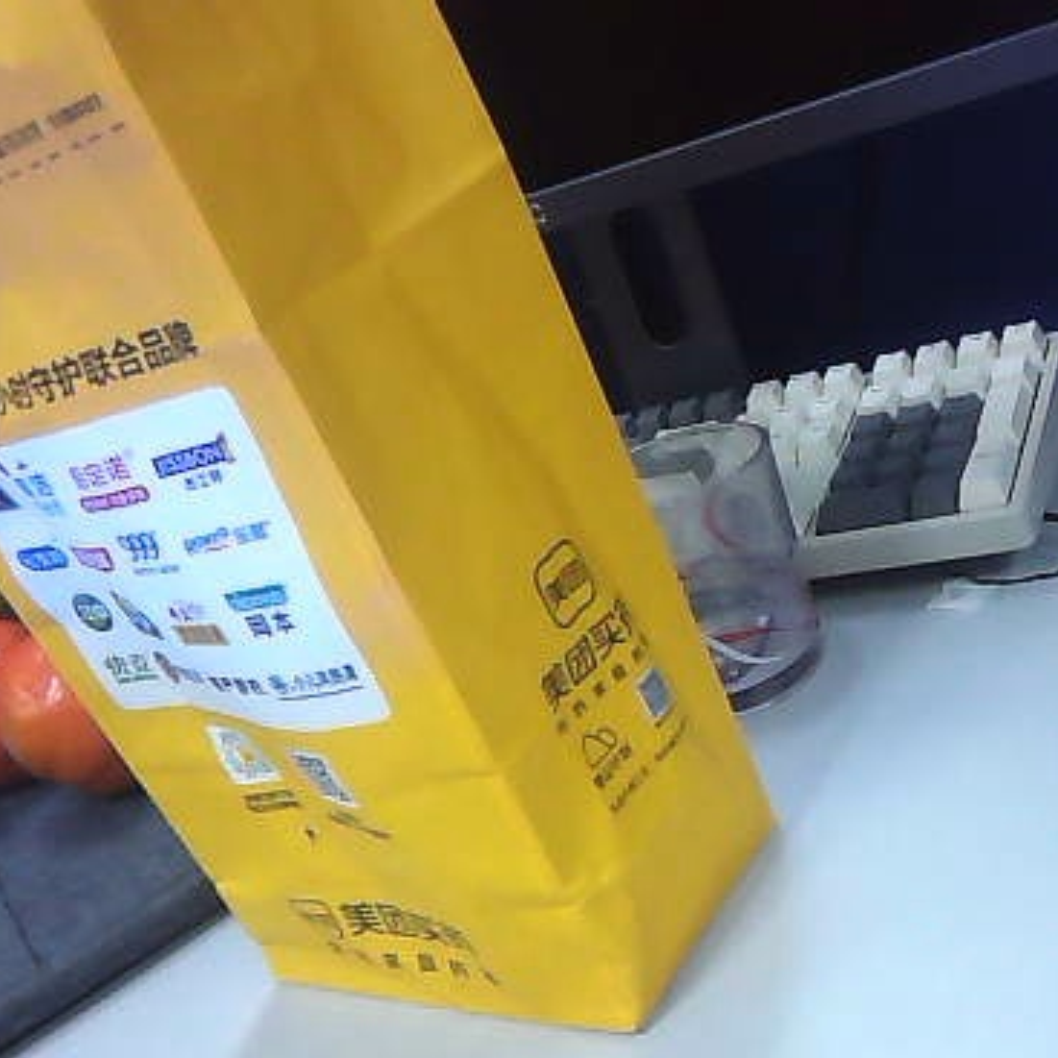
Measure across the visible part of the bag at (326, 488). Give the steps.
True span ≈ 18.0 cm
Edges: (65, 673), (569, 318)
Span in the image = √((569 − 65)² + (673 − 318)²) = 616 px
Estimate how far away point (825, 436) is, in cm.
57.5
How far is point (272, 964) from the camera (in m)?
0.44
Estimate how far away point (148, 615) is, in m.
0.34
